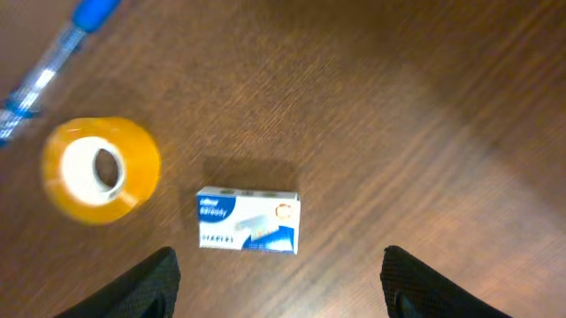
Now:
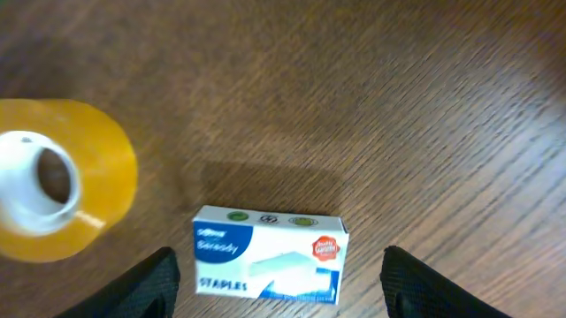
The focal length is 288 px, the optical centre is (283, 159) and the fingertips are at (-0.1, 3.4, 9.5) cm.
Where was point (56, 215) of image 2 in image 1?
[109, 192]
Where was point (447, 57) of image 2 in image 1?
[363, 84]
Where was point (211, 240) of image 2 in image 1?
[209, 207]
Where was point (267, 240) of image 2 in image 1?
[246, 206]
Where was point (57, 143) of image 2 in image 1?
[112, 144]
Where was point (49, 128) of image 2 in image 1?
[107, 135]
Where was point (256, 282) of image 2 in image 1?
[239, 236]
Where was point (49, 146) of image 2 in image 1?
[104, 147]
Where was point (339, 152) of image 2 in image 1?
[295, 148]
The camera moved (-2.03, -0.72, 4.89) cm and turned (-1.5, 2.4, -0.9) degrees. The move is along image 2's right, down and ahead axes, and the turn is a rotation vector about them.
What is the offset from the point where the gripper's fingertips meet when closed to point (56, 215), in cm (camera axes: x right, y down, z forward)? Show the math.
In image 1: (109, 192)
Lens distortion: small
Without the rotation = (109, 192) rotated by (1.5, -2.4, 0.9) degrees = (92, 182)
Parallax in x = 92 - 56 = 36 px
Pixels from centre = 92 - 283 = -191 px
Depth = (focal length × move right - pixels from centre × move ahead) / parallax = (288 × (-2.03) - (-191) × 4.89) / 36 = (-584.64 - (-933.99)) / 36 = 349.35 / 36 = 9.7 cm
Right of the camera ≈ -7.8 cm
Down from the camera ≈ 1.9 cm
From the fingertips = (right, down, depth) - fingertips = (-7.8, 1.9, 9.7) - (-0.1, 3.4, 9.5) = (-7.7, -1.5, 0.2) cm
Between the fingers? no
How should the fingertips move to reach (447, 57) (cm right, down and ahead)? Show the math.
In image 1: (363, 84)
Lens distortion: small
Without the rotation = (363, 84) rotated by (1.5, -2.4, 0.9) degrees = (352, 78)
Parallax in x = 352 - 447 = -95 px
Pixels from centre = 352 - 283 = 69 px
Depth = (focal length × move right - pixels from centre × move ahead) / parallax = (288 × (-2.03) - 69 × 4.89) / (-95) = (-584.64 - 337.41) / (-95) = -922.05 / (-95) = 9.7 cm
Right of the camera = (x - centre x) × depth / focal length = (447 - 283) × 9.7 / 288 = 5.5 cm
Down from the camera = (y - centre y) × depth / focal length = (57 - 159) × 9.7 / 288 = -3.4 cm
From the fingertips = (right, down, depth) - fingertips = (5.5, -3.4, 9.7) - (-0.1, 3.4, 9.5) = (5.6, -6.8, 0.2) cm
Between the fingers? no
